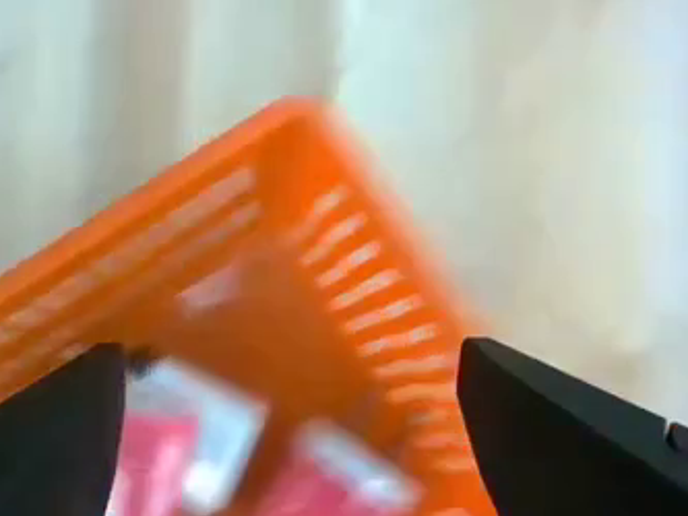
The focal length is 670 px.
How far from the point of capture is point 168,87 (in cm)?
18.9

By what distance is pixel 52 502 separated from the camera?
7.1 cm

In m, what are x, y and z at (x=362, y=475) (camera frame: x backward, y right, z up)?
(-0.158, 0.004, -0.051)

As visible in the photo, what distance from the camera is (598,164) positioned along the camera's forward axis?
204mm

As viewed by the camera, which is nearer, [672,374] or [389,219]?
[389,219]

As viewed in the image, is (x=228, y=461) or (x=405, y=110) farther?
(x=405, y=110)

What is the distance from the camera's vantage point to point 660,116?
20.9 cm

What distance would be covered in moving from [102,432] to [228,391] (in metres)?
0.088

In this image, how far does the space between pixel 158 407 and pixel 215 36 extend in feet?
0.355

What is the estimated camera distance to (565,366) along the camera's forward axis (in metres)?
0.195

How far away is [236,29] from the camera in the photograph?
0.194 m

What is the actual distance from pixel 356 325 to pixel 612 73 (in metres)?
0.107

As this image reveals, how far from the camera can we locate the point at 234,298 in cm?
18.2

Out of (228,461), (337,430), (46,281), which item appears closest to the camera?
(46,281)

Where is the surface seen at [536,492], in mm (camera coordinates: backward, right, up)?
(-89, 24, -30)

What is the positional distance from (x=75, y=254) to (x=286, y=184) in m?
0.059

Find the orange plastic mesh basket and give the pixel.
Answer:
[269, 269]

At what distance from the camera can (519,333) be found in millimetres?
195
